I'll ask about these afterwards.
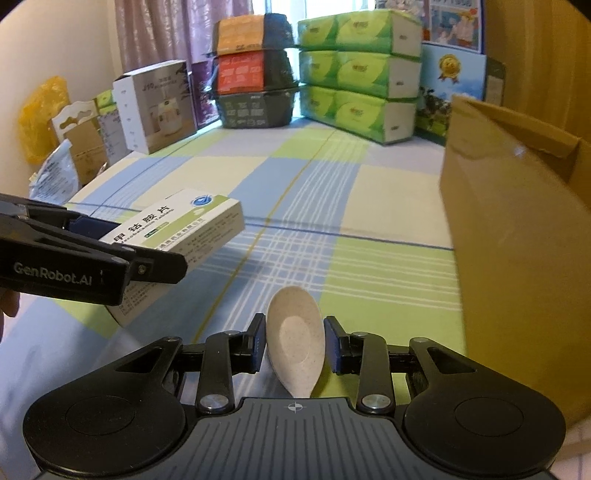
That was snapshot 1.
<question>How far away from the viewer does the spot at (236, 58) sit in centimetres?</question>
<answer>45.0 centimeters</answer>
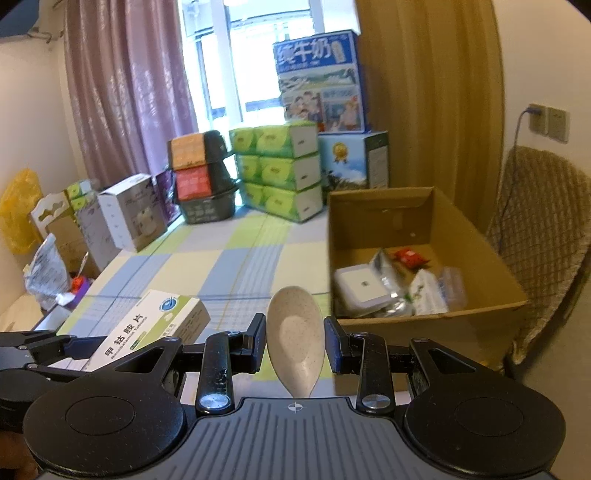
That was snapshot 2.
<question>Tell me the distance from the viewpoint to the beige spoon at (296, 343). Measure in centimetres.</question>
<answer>13.8 centimeters</answer>
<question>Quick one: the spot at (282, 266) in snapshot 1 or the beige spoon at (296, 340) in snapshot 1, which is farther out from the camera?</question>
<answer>the spot at (282, 266) in snapshot 1</answer>
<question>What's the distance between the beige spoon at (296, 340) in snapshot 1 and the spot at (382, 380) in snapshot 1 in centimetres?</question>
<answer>7.7 centimeters</answer>
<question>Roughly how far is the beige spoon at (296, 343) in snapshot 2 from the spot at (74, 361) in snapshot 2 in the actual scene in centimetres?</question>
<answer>49.0 centimeters</answer>
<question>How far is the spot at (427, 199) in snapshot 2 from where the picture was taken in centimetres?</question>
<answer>48.4 centimeters</answer>
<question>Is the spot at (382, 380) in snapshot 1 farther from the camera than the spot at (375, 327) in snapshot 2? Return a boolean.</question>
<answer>false</answer>
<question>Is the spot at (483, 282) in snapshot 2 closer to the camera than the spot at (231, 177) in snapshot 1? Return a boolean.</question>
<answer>true</answer>
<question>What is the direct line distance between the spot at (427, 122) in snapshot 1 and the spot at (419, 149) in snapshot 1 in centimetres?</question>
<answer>8.1 centimeters</answer>
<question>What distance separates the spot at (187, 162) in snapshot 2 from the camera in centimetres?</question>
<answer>68.3 centimeters</answer>
